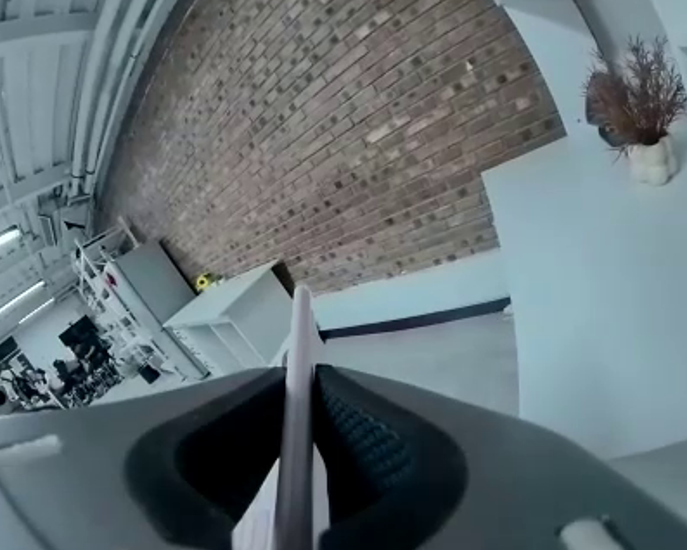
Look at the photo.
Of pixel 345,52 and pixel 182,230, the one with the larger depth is pixel 182,230.
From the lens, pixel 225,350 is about two hundred fifteen centimetres away.
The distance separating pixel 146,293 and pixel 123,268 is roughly thirty-three centimetres.
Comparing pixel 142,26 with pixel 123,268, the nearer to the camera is pixel 142,26.
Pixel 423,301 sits one hundred fifty-five centimetres from the camera.
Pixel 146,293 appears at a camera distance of two hundred seventeen centimetres.
